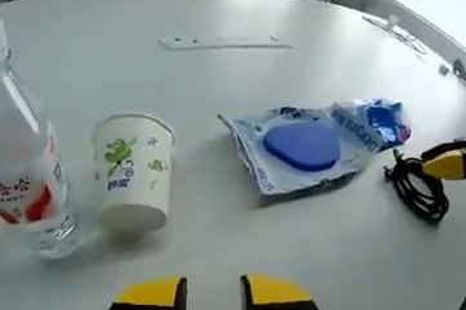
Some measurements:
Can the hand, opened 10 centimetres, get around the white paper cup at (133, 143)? yes
